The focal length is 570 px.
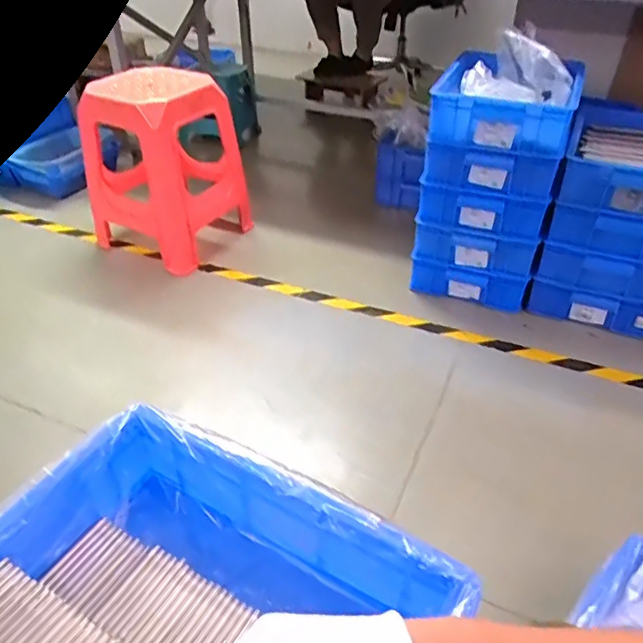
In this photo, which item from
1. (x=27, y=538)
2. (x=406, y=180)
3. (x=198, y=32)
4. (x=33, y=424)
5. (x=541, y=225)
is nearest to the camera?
(x=27, y=538)

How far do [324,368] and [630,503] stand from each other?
2.254ft

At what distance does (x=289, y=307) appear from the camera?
4.692ft

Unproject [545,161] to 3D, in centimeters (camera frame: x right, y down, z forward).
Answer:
(45.4, -32.4, 114.9)

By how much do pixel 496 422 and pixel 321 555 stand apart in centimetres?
73.8

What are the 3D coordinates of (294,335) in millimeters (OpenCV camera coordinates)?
(-64, 35, 1360)

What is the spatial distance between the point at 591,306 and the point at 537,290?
127 millimetres

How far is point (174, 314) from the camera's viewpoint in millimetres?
1422

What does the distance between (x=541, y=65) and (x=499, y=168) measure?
20.7 cm

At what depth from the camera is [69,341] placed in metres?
1.371

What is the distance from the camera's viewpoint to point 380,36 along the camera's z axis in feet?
6.981

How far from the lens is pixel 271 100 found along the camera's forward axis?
2.226 meters

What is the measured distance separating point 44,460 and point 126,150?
4.056 ft

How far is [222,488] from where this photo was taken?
60.0cm

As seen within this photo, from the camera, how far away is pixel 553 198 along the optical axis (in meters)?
1.217

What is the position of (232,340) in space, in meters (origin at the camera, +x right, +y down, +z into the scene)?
(-0.215, 0.046, 1.366)

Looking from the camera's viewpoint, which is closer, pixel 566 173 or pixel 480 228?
pixel 566 173

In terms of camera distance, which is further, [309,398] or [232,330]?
[232,330]

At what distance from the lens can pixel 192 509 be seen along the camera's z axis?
64.2 cm

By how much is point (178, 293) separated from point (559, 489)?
1014mm

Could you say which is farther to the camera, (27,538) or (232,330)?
(232,330)

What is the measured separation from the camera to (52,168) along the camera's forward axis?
1.740 meters

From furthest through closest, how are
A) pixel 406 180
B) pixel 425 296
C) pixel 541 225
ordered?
1. pixel 406 180
2. pixel 425 296
3. pixel 541 225
